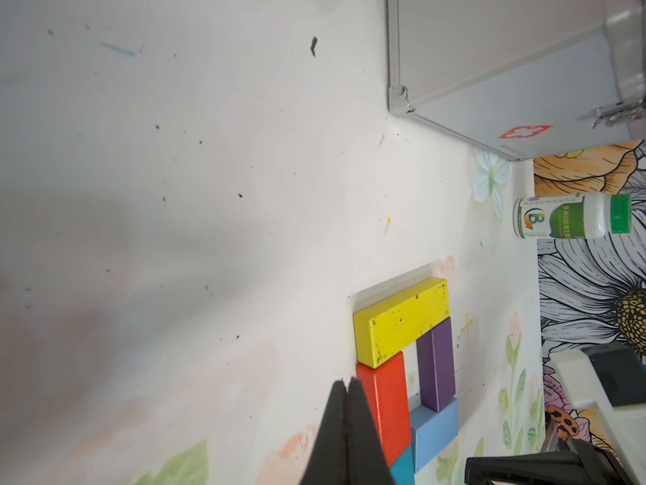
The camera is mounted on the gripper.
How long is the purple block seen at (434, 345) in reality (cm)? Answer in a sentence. The longest side of the purple block seen at (434, 345) is approximately 6.1 cm.
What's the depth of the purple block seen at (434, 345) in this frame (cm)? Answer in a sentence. The purple block seen at (434, 345) is at a depth of 20.4 cm.
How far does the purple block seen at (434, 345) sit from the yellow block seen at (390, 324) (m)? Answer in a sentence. A straight line from the yellow block seen at (390, 324) to the purple block seen at (434, 345) would be 0.056 m long.
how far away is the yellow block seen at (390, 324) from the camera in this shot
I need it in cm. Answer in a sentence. Measured from the camera, the yellow block seen at (390, 324) is 17.0 cm away.
